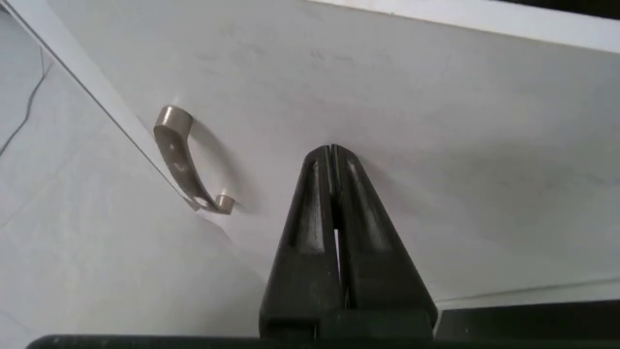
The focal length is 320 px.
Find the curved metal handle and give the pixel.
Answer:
(184,159)

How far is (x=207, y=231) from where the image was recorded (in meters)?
0.955

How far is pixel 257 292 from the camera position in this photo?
87.5 cm
